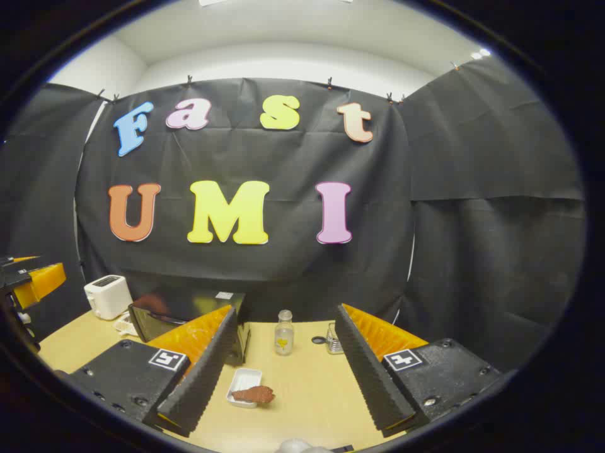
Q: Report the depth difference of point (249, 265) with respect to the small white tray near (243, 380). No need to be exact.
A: 18 inches
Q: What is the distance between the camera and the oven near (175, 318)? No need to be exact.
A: 15 inches
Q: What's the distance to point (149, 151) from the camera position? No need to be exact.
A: 29 inches
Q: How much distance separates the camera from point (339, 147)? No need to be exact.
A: 34 inches
